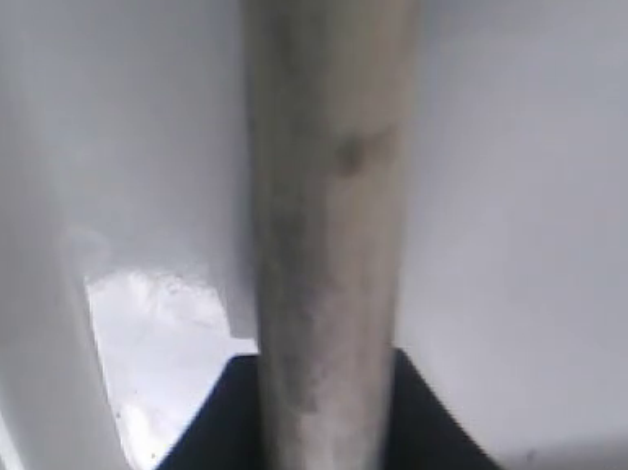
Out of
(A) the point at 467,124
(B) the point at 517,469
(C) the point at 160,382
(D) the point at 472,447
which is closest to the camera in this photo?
(D) the point at 472,447

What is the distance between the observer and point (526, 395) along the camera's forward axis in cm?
14.4

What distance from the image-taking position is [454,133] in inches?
4.36

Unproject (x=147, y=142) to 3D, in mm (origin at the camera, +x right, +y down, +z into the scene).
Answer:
(-22, -12, 106)

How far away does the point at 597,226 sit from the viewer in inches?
4.85

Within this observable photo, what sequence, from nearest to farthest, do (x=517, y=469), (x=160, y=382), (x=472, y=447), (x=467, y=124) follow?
(x=472, y=447) → (x=467, y=124) → (x=160, y=382) → (x=517, y=469)

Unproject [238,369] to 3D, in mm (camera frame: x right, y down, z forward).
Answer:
(-10, 18, 111)

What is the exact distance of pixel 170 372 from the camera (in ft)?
0.43

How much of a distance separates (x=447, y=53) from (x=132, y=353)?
67 mm

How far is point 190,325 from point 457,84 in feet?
0.18

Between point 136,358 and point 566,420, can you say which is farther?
point 566,420

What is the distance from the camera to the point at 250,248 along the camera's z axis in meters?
0.12

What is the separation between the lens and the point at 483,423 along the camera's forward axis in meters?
0.15

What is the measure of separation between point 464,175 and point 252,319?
0.04 metres

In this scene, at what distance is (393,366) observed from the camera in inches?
4.34

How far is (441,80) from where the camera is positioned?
0.11 metres

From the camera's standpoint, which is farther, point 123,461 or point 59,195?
point 123,461

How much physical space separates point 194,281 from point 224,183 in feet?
0.06

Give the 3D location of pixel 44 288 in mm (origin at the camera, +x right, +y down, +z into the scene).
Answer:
(-39, 8, 118)

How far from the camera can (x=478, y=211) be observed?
0.391 ft
